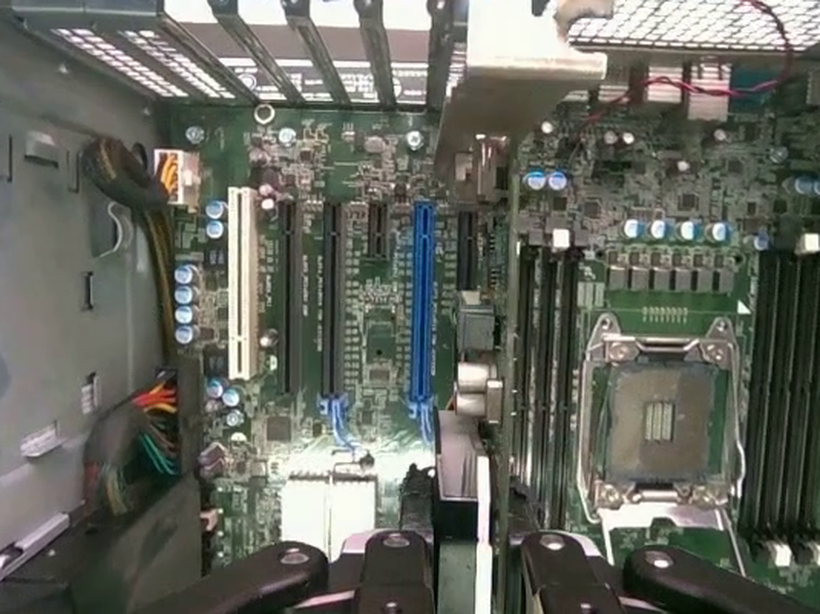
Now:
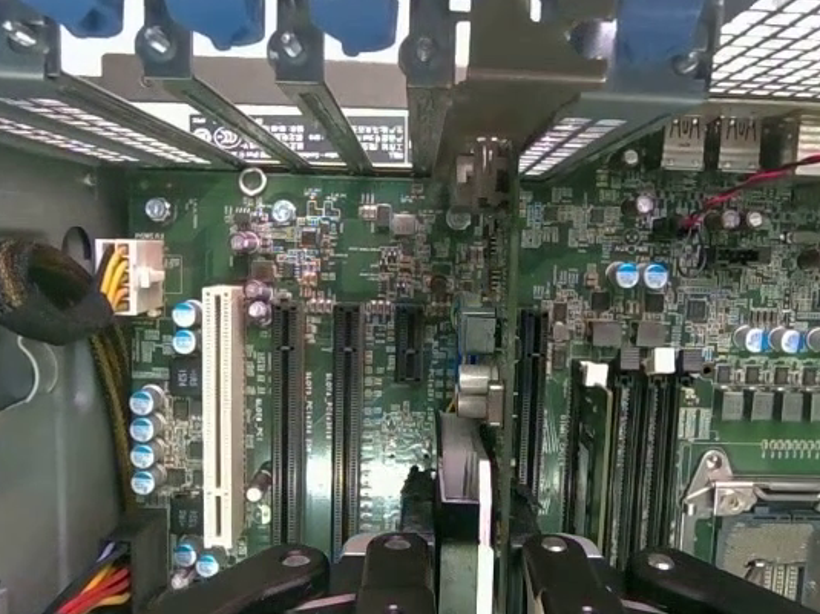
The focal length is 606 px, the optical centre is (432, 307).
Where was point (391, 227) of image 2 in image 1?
[365, 147]
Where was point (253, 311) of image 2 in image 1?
[265, 205]
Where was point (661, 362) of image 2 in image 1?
[559, 239]
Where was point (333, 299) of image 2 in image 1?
[323, 200]
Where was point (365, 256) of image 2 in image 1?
[346, 169]
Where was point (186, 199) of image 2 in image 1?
[215, 127]
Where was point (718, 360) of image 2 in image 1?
[608, 246]
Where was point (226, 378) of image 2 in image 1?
[245, 256]
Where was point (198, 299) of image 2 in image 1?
[224, 199]
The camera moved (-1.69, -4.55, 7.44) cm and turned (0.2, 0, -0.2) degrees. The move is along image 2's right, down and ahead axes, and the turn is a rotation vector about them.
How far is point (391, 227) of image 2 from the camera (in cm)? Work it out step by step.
Same point in image 1: (365, 147)
Lens distortion: small
Without the rotation = (365, 147) rotated by (-0.2, 0, 0.2) degrees = (366, 149)
Disparity in y = 149 - 227 = -78 px
Pixels from centre = 149 - 307 = -158 px
Depth = (focal length * move down - pixels from centre * move ahead) / disparity = (606 * (-4.55) - (-158) * 7.44) / (-78) = (-2757.3 - (-1175.52)) / (-78) = -1581.78 / (-78) = 20.3 cm
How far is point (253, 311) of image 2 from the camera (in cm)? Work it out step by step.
Same point in image 1: (265, 205)
Lens distortion: small
Without the rotation = (265, 205) rotated by (-0.2, 0, 0.2) degrees = (265, 207)
Disparity in y = 207 - 311 = -104 px
Pixels from centre = 207 - 307 = -100 px
Depth = (focal length * move down - pixels from centre * move ahead) / disparity = (606 * (-4.55) - (-100) * 7.44) / (-104) = (-2757.3 - (-744)) / (-104) = -2013.3 / (-104) = 19.4 cm
